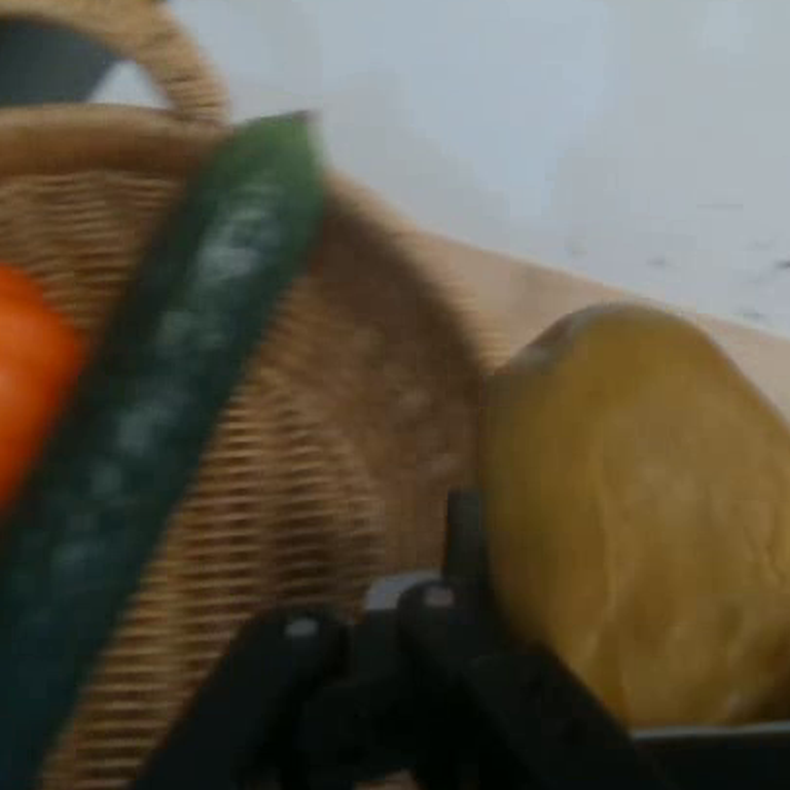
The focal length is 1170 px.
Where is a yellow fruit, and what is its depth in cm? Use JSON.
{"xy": [664, 538], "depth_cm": 13.6}
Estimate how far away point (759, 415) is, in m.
0.153
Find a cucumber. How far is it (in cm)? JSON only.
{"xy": [111, 475], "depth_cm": 28.0}
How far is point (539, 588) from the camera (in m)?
0.134
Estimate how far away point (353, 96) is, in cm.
41.9
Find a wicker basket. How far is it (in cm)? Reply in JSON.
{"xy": [335, 456], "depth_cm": 36.4}
